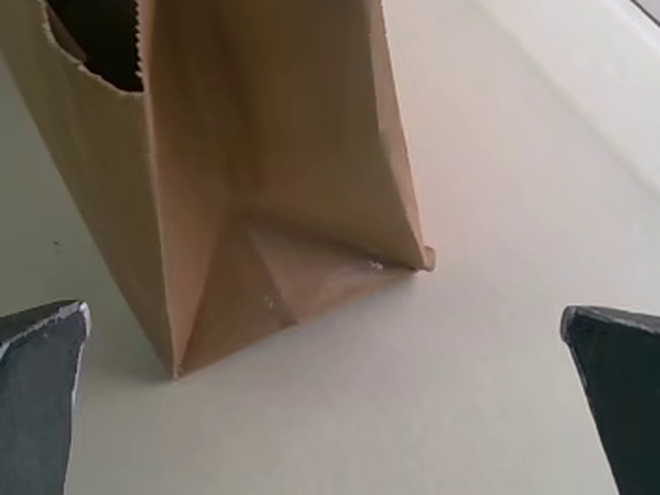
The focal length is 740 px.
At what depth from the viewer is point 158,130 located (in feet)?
0.59

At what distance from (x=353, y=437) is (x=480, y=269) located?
0.07 meters

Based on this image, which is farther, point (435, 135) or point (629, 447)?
point (435, 135)

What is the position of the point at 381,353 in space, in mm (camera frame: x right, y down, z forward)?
(16, 34, 238)

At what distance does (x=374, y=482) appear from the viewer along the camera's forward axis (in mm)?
219

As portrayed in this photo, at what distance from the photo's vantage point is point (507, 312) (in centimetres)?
24.4

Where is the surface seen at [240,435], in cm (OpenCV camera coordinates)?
(-2.7, 5.7, 22.4)

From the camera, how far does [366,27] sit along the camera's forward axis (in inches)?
6.44

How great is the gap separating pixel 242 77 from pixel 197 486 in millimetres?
118

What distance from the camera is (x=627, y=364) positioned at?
0.09 metres

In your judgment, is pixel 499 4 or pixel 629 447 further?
pixel 499 4

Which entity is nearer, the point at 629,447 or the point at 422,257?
the point at 629,447

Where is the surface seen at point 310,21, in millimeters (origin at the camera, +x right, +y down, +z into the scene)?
(-5, -51, 168)

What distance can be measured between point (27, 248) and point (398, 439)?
14.1 cm

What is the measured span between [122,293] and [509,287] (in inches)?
5.00

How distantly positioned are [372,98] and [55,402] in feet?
0.39

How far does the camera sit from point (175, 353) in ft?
0.74

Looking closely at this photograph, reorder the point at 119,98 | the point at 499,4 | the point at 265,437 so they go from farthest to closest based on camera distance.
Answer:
the point at 499,4 → the point at 265,437 → the point at 119,98

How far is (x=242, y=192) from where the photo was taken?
0.792 ft

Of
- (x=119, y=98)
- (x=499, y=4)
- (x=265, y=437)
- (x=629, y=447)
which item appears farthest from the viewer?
(x=499, y=4)

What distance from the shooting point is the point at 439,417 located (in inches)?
8.98

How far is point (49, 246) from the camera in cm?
25.2

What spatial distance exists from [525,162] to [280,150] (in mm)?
101
